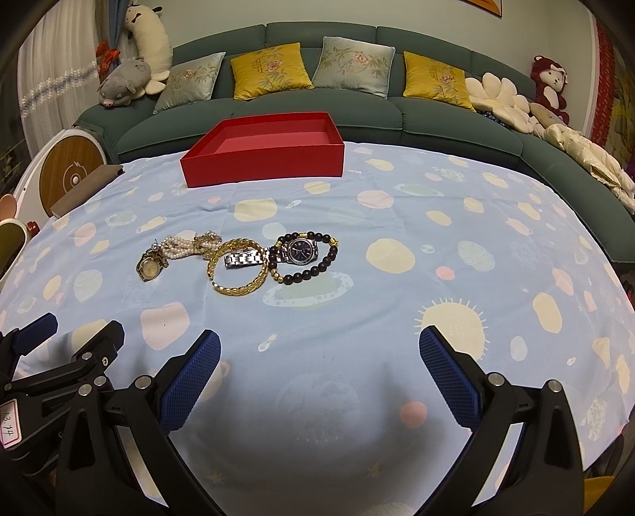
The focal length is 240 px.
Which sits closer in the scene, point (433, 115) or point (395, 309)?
point (395, 309)

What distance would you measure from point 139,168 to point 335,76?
3.637ft

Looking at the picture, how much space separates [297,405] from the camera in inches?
5.20

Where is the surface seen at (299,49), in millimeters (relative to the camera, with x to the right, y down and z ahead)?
(-107, -1221, 1047)

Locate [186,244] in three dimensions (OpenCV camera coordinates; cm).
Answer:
(-13.7, -1.4, 22.9)

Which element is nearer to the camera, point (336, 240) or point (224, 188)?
point (336, 240)

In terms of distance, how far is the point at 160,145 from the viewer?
870mm

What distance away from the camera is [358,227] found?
0.838 ft

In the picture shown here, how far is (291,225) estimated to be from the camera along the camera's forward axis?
0.256m

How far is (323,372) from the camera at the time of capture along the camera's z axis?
0.488 ft

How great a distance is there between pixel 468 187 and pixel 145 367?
0.474 m

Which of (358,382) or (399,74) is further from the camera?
(399,74)

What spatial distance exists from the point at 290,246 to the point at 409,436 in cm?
18.1

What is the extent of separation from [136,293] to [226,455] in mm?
171

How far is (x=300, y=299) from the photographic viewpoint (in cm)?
19.1

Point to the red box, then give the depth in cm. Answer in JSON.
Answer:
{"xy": [264, 149], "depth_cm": 30.1}

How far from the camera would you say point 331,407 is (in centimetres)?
13.2

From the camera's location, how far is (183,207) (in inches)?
11.37
